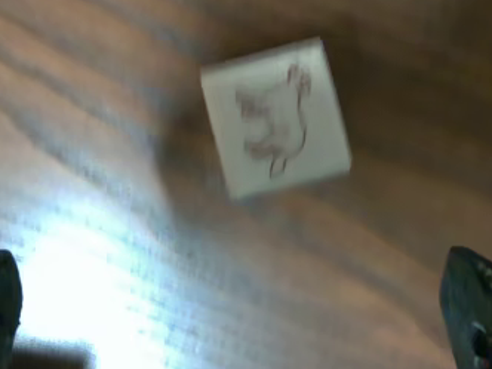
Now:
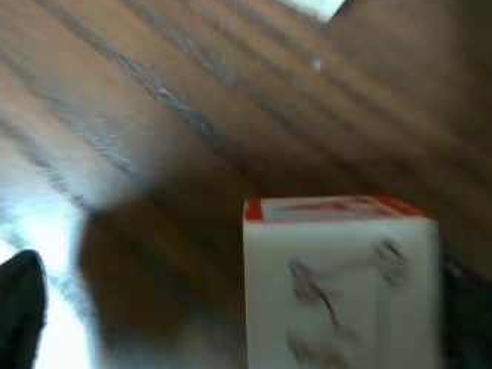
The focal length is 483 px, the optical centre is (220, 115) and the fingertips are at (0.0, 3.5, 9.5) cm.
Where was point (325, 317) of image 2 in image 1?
[265, 124]
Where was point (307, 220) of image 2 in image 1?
[240, 65]
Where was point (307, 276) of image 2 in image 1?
[248, 102]
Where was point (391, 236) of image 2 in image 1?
[295, 61]
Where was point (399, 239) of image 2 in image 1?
[300, 61]
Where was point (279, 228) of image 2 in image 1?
[222, 75]
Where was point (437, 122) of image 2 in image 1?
out of view
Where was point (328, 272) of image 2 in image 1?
[261, 95]
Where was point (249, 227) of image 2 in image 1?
[204, 80]
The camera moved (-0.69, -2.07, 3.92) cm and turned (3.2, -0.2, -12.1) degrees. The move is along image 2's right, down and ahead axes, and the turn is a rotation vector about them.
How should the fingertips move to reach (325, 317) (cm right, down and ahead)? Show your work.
Match in image 1: (265, 124)
Lens distortion: small
Corrected for the turn = (265, 124) rotated by (-3.2, 0.2, 12.1) degrees = (261, 160)
Parallax in y = 160 − 317 = -157 px
Pixels from centre = 160 − 115 = 45 px
Depth = (focal length × move down − pixels from centre × move ahead) / parallax = (483 × (-2.07) − 45 × 3.92) / (-157) = (-999.81 − 176.4) / (-157) = -1176.21 / (-157) = 7.5 cm
Right of the camera = (x − centre x) × depth / focal length = (325 − 220) × 7.5 / 483 = 1.6 cm
Down from the camera = (y − centre y) × depth / focal length = (317 − 115) × 7.5 / 483 = 3.1 cm
Offset = (right, down, depth) − fingertips = (1.6, 3.1, 7.5) − (0.0, 3.5, 9.5) = (1.6, -0.4, -2.0) cm
Between the fingers? maybe
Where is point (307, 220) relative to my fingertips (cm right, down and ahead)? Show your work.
Match in image 1: (240, 65)
Lens distortion: small
Corrected for the turn = (240, 65) rotated by (-3.2, 0.2, 12.1) degrees = (249, 97)
Parallax in y = 97 − 220 = -123 px
Pixels from centre = 97 − 115 = -18 px
Depth = (focal length × move down − pixels from centre × move ahead) / parallax = (483 × (-2.07) − (-18) × 3.92) / (-123) = (-999.81 − (-70.56)) / (-123) = -929.25 / (-123) = 7.6 cm
Right of the camera = (x − centre x) × depth / focal length = (307 − 220) × 7.6 / 483 = 1.4 cm
Down from the camera = (y − centre y) × depth / focal length = (220 − 115) × 7.6 / 483 = 1.7 cm
Offset = (right, down, depth) − fingertips = (1.4, 1.7, 7.6) − (0.0, 3.5, 9.5) = (1.4, -1.8, -1.9) cm
Between the fingers? no
